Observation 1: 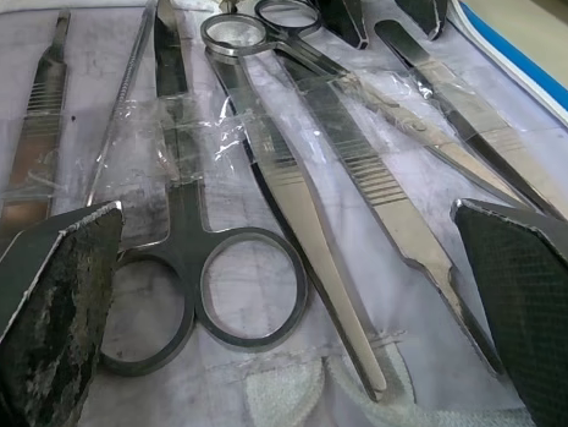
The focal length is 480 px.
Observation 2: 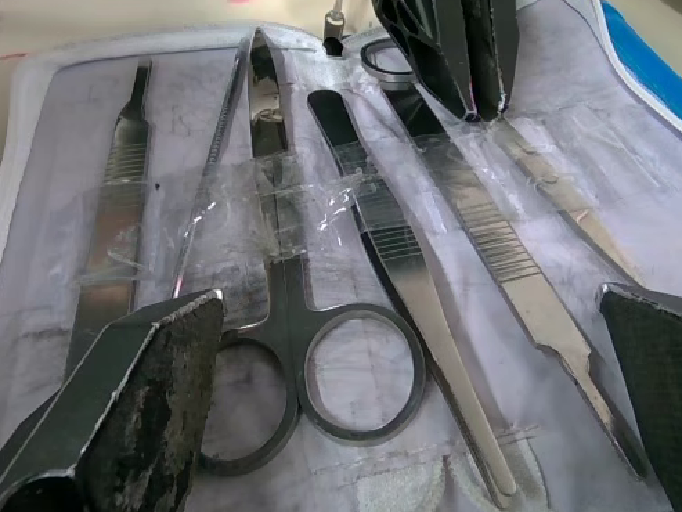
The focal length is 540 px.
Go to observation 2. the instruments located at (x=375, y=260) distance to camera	0.113 metres
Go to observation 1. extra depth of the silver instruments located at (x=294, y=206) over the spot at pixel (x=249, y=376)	0.023 metres
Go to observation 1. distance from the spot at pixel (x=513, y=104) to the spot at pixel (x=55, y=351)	0.139 metres
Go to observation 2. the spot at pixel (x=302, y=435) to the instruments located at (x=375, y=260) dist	0.039 metres
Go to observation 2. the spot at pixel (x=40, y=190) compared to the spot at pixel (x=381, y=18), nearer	The spot at pixel (x=40, y=190)
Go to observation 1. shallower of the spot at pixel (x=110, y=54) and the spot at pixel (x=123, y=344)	The spot at pixel (x=123, y=344)
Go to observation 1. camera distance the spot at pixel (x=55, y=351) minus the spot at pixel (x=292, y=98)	-0.076 metres
